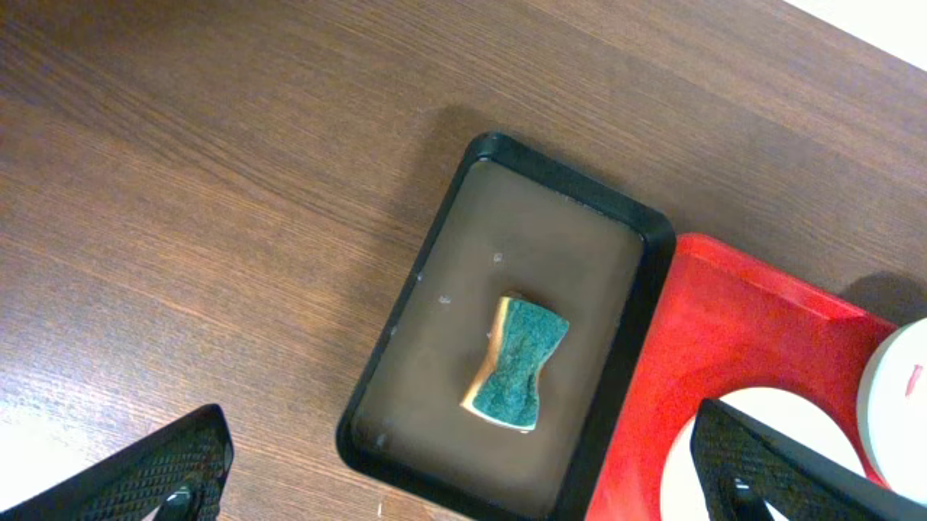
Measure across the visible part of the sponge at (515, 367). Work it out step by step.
Physical size ~ 9.5 cm
Endpoints: (495, 423), (539, 306)
Apparent size = sqrt((539 - 495)**2 + (423 - 306)**2) = 125 px
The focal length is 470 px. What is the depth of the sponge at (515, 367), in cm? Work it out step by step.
Depth = focal length * physical size / apparent size = 470 * 9.5 / 125 = 35.7 cm
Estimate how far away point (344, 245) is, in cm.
37.5
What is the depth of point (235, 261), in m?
0.358
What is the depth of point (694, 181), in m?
0.446
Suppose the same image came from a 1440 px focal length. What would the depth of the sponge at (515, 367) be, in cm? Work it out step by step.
Depth = focal length * physical size / apparent size = 1440 * 9.5 / 125 = 109.4 cm
